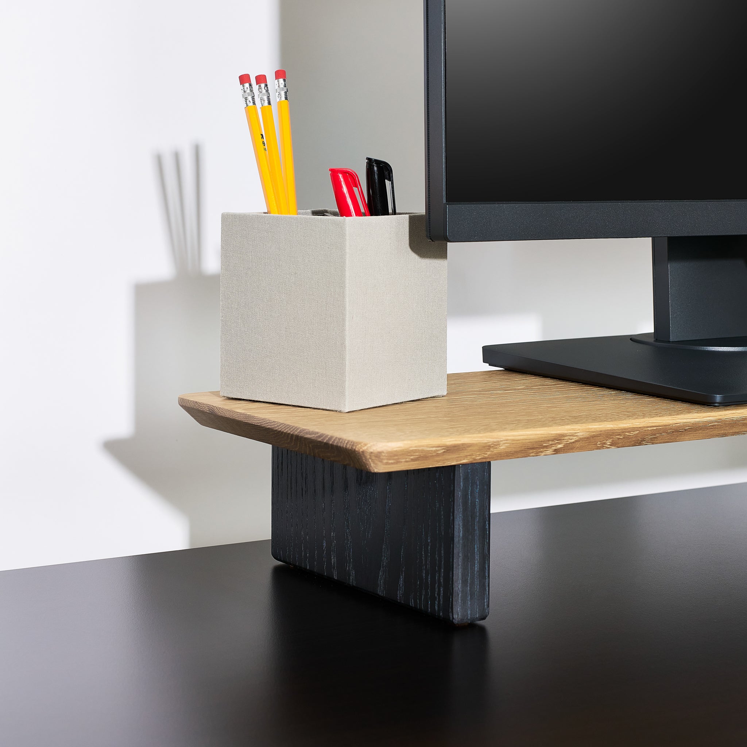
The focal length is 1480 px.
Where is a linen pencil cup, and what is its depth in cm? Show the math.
Pixel: (330, 309)
Edges: (220, 298), (444, 322)
Apparent size = √((444 − 220)² + (322 − 298)²) = 225 px
Real size ≈ 11.8 cm
Depth = focal length × real size / apparent size = 1480 × 11.8 / 225 = 77.6 cm
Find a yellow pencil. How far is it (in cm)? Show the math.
Pixel: (285, 139)
Edges: (279, 70), (293, 213)
Apparent size = √((293 − 279)² + (213 − 70)²) = 144 px
Real size ≈ 7.9 cm
Depth = focal length × real size / apparent size = 1480 × 7.9 / 144 = 81.2 cm
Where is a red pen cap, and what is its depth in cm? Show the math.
Pixel: (348, 193)
Edges: (338, 169), (358, 216)
Apparent size = √((358 − 338)² + (216 − 169)²) = 51 px
Real size ≈ 2.8 cm
Depth = focal length × real size / apparent size = 1480 × 2.8 / 51 = 81.3 cm
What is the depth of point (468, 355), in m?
1.09
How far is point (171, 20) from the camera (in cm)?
96.1
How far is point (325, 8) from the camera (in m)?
1.02
